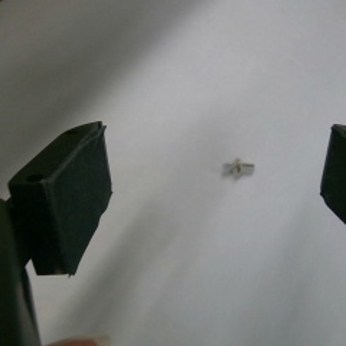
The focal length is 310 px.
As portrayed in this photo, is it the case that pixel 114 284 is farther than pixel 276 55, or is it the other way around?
pixel 276 55

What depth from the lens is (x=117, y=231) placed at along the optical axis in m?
0.15

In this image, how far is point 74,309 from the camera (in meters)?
0.14

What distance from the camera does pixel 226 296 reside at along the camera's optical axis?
14.4 centimetres

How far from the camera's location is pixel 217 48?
0.19m

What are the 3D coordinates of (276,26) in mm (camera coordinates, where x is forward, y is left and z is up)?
(198, -67, 95)

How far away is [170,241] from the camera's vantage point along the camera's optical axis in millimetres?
150

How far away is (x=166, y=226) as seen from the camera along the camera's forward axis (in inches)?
6.00

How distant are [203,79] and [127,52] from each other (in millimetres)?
47

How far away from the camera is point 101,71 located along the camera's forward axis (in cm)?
17.8

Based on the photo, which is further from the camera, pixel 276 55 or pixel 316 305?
pixel 276 55

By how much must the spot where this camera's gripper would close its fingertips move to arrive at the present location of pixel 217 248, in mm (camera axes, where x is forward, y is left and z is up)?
(44, -8, -41)

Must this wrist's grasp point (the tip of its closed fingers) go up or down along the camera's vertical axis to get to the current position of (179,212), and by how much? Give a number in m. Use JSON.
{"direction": "down", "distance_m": 0.024}

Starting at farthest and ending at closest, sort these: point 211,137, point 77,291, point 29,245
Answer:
point 211,137 > point 77,291 > point 29,245

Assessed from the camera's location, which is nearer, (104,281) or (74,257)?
(74,257)

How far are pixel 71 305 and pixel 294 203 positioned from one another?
0.385 ft

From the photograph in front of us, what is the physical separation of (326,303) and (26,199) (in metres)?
0.14

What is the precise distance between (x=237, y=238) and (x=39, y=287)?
0.302 ft

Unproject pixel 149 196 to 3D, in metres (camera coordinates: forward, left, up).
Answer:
(0.157, 0.011, -0.012)

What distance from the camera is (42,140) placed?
16.3 cm

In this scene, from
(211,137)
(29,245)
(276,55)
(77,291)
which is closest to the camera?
(29,245)

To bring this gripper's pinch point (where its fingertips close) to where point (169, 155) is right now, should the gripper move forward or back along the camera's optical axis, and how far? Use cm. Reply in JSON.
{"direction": "forward", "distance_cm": 5.7}

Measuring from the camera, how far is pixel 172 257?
0.15 metres

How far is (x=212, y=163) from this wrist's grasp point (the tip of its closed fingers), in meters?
0.06

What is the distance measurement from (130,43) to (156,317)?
148 mm

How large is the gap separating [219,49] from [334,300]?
6.01 inches

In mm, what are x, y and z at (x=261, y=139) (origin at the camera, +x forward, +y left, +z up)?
(171, -50, 19)
